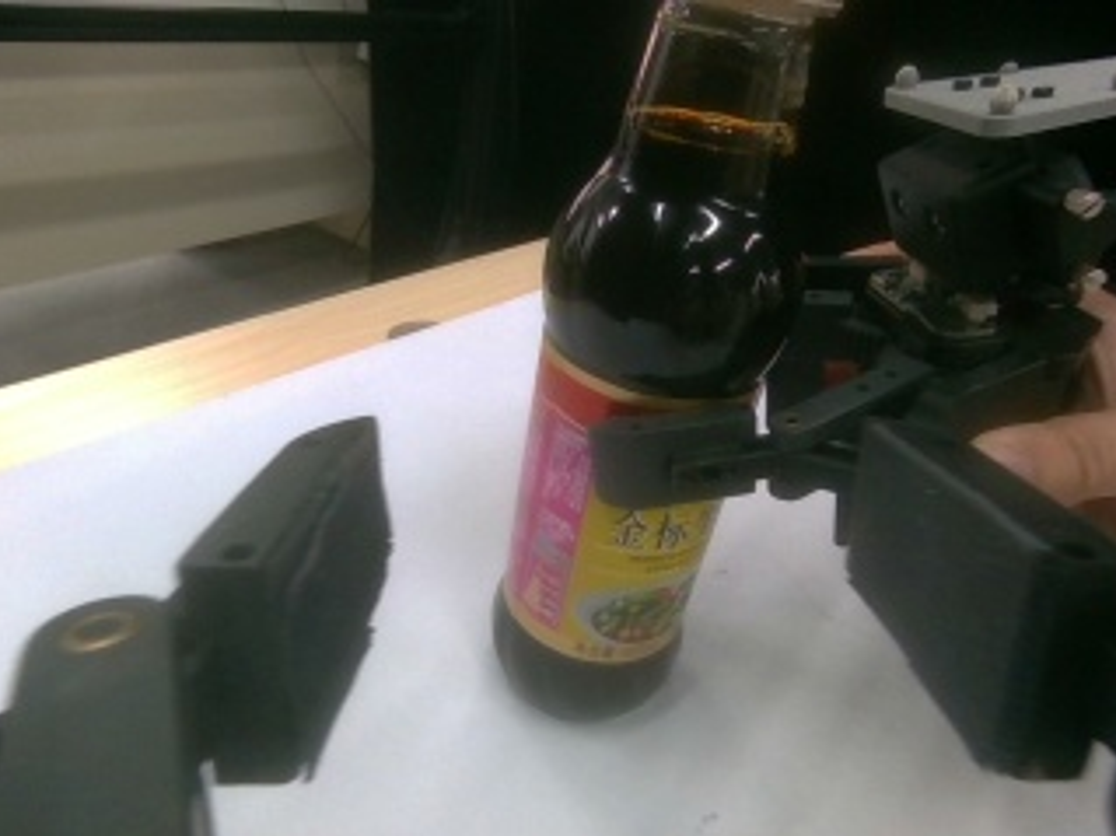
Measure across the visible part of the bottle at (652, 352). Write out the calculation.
Actual span: about 5.4 cm
Opposite edges: (544, 337), (765, 369)
Apparent span = sqrt((765 - 544)^2 + (369 - 337)^2) = 223 px
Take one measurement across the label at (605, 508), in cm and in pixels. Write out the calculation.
Actual span: about 5.5 cm
Opposite edges: (517, 494), (711, 526)
Apparent span = sqrt((711 - 517)^2 + (526 - 494)^2) = 197 px
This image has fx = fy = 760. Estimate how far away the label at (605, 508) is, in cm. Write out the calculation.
Depth = focal length * actual span / apparent span = 760 * 5.5 / 197 = 21.2 cm
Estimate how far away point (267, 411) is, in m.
0.377
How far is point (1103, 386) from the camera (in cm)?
19.9
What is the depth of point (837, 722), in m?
0.269
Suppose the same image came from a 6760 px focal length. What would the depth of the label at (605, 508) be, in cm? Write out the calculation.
Depth = focal length * actual span / apparent span = 6760 * 5.5 / 197 = 188.7 cm
